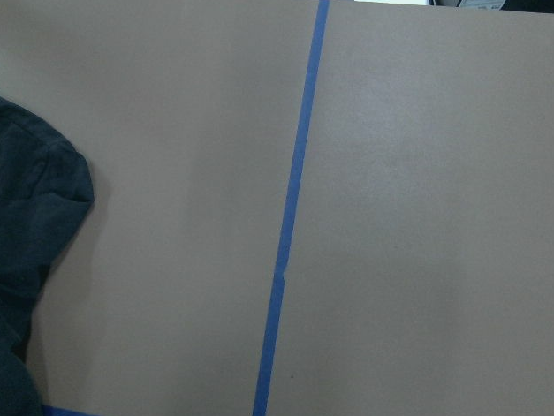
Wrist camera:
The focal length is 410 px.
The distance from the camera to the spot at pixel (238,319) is 0.33 m.
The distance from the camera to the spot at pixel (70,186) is 0.36 m.
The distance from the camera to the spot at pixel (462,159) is 0.34 m.
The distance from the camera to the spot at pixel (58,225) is 0.35 m.
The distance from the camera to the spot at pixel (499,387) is 0.30 m.
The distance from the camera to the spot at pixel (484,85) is 0.36 m.
